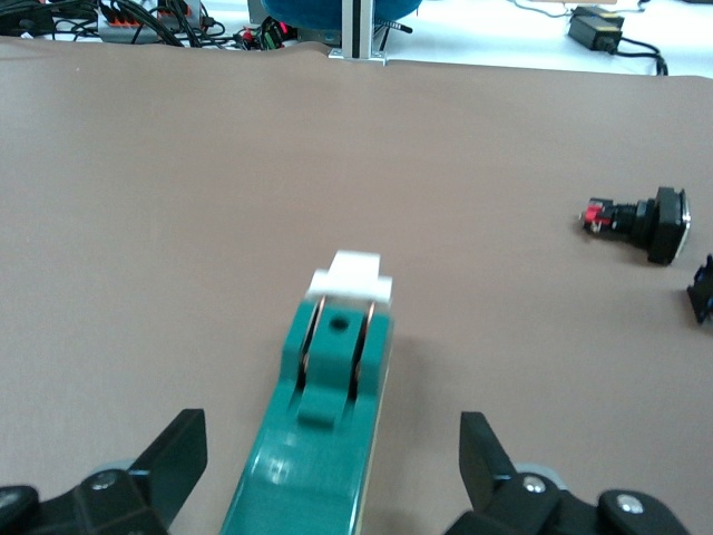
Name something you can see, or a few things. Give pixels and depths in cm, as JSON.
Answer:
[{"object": "lever", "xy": [352, 276], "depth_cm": 20.3}]

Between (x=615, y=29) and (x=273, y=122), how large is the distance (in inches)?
24.93

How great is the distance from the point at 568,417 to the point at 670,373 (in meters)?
0.068

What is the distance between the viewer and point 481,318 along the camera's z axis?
0.250m

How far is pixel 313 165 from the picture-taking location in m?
0.380

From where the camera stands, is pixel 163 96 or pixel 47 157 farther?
pixel 163 96

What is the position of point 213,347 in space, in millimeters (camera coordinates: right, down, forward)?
(-78, 40, 230)

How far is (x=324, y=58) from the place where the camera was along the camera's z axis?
607 mm

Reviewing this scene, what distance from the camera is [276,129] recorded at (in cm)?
43.3

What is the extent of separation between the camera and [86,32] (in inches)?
27.48

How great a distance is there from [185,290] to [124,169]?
0.173 metres

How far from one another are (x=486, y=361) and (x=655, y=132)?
1.262ft

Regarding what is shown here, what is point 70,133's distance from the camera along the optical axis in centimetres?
41.8

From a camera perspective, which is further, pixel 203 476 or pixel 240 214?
pixel 240 214

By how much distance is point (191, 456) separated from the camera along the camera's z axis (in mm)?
137

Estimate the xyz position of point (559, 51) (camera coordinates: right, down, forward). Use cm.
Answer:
(33.0, -36.5, 70.8)

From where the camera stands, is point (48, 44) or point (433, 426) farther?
point (48, 44)

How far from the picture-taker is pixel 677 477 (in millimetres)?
184
